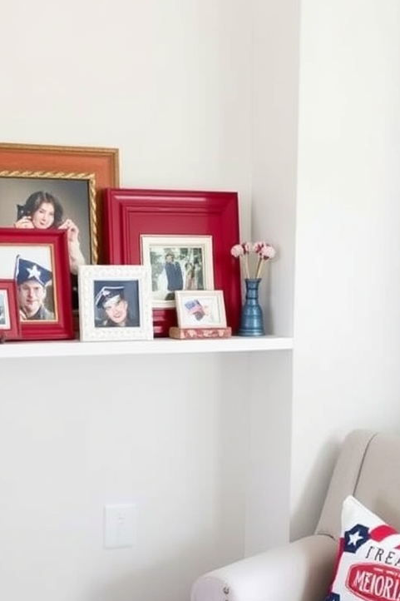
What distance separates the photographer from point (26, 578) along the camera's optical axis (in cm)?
292

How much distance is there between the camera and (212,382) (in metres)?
3.16

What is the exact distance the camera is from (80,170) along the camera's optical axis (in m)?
2.95

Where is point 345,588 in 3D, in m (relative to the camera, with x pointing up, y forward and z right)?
(-0.70, 2.65, 0.36)

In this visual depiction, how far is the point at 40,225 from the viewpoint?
287cm

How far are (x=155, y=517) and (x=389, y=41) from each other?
4.84 feet

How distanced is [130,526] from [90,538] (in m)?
0.12

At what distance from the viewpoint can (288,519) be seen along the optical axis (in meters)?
3.05

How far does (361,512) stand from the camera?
2.77 m

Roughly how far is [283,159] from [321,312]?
43 centimetres

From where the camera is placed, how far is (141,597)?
3.08 m

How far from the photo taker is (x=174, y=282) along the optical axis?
3.04m

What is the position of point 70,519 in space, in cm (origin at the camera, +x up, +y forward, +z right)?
(-60, 297, -36)

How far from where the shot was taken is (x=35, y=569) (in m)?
2.93

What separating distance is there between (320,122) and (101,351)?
881mm

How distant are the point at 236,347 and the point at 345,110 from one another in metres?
0.72

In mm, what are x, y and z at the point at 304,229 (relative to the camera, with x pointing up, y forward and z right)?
(190, 3042, 282)

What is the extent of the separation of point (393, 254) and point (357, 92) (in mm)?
460
